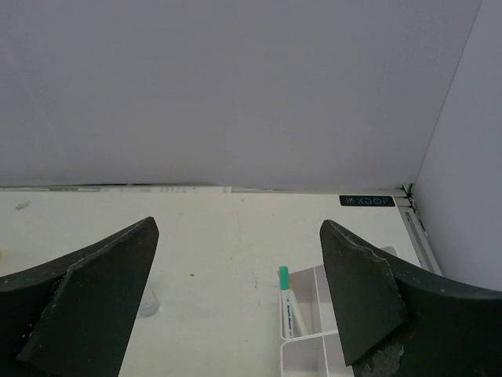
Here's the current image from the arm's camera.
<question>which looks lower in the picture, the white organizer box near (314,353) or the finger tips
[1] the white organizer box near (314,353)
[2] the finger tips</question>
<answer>1</answer>
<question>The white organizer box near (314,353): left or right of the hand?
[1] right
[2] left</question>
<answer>1</answer>
